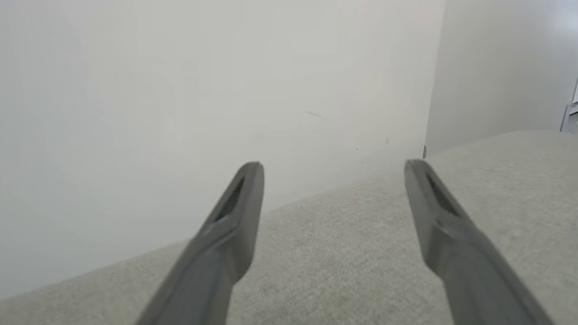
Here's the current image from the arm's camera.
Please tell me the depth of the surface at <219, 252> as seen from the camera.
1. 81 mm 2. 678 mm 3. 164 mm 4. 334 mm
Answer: 1
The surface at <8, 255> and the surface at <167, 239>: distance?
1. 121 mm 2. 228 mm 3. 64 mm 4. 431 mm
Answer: 1
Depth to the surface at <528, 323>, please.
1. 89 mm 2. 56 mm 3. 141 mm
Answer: 2
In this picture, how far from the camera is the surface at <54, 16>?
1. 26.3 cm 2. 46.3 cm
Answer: 1
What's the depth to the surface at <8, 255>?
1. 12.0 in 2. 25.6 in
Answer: 1
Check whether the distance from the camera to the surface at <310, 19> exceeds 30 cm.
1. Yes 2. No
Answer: 1
